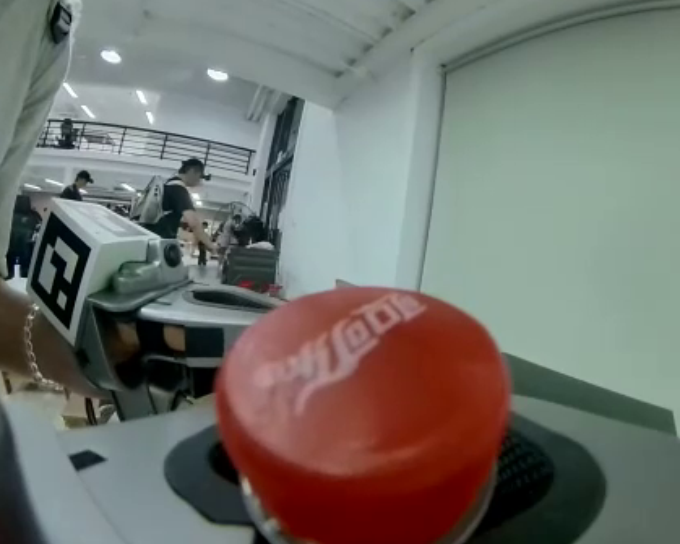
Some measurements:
Query: Let me know the depth of the point at (271, 57). Use meters.
Result: 1.70 meters.
Query: Say how far the point at (271, 57) is from the point at (341, 257). Use meters.
Result: 1.83 meters.
Query: what is distance between the point at (401, 169) and the point at (253, 263)
Use meters.
Result: 1.63 meters.
